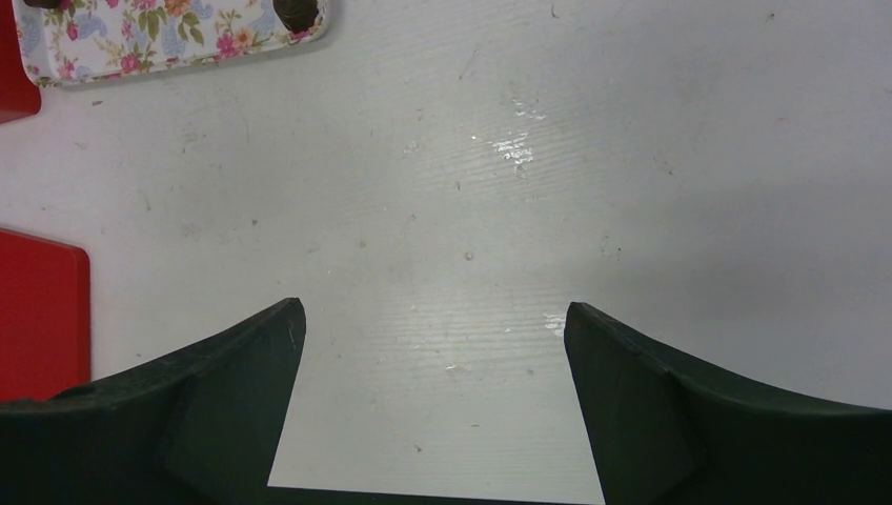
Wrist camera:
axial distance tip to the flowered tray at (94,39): 0.292 metres
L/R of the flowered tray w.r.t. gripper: left
